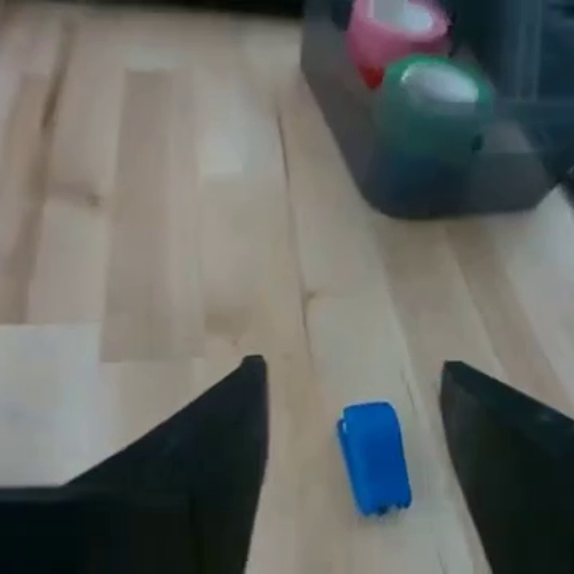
Q: On which side of the small green tape roll @ <436, 96>, left or right as the camera sees it, should a brace go so it doesn't tip when the gripper pushes it sideways?
A: right
Q: Would a small pan to the right move the small green tape roll @ <436, 96> closer to the edge of the picture?
A: no
